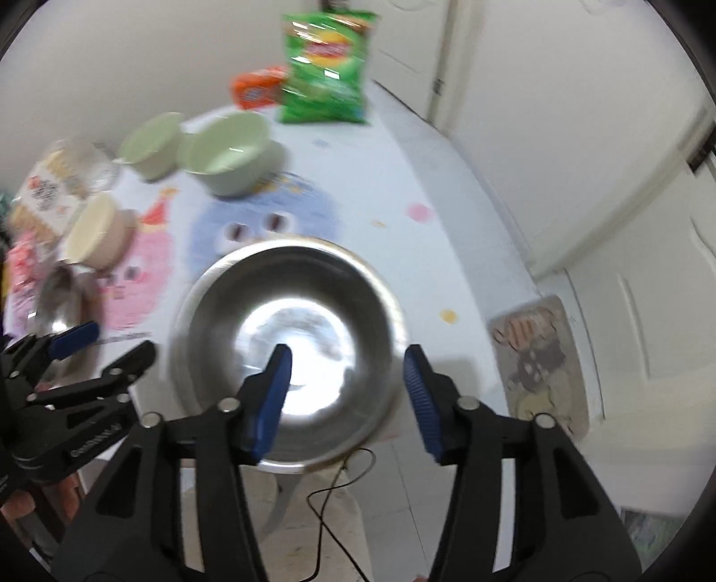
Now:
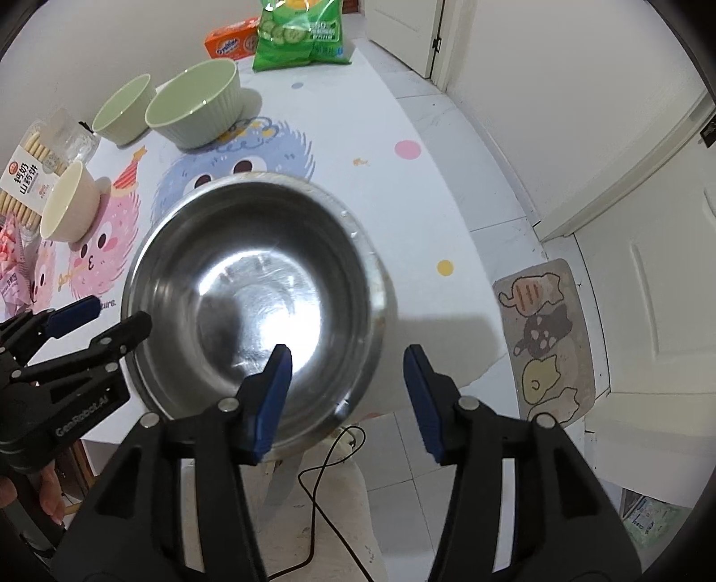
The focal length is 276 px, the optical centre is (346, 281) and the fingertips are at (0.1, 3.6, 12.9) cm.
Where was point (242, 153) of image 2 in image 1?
[273, 207]
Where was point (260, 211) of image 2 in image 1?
[296, 268]
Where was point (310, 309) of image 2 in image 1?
[337, 352]
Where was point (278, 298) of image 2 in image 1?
[310, 344]
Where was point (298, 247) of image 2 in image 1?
[328, 299]
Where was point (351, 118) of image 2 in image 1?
[371, 182]
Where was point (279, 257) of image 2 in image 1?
[312, 308]
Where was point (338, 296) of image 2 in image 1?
[361, 339]
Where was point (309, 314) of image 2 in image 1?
[336, 357]
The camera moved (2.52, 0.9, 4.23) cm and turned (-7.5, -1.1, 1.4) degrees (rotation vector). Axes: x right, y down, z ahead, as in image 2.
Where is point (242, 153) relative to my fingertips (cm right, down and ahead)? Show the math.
In image 1: (273, 207)
Lens distortion: too large to triangulate
Depth ≈ 23.7 cm
Right of the camera ≈ -10.3 cm
Down from the camera ≈ -12.7 cm
Offset = (right, down, depth) - fingertips = (-10.3, -12.7, 23.7) - (0.1, 3.6, 12.9) = (-10.4, -16.3, 10.8) cm
Between the fingers? no
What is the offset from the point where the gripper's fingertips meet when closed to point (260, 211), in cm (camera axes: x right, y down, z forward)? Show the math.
In image 1: (296, 268)
Lens distortion: too large to triangulate
Depth ≈ 17.9 cm
Right of the camera ≈ -5.9 cm
Down from the camera ≈ -4.9 cm
Offset = (right, down, depth) - fingertips = (-5.9, -4.9, 17.9) - (0.1, 3.6, 12.9) = (-6.0, -8.5, 5.0) cm
Between the fingers? no
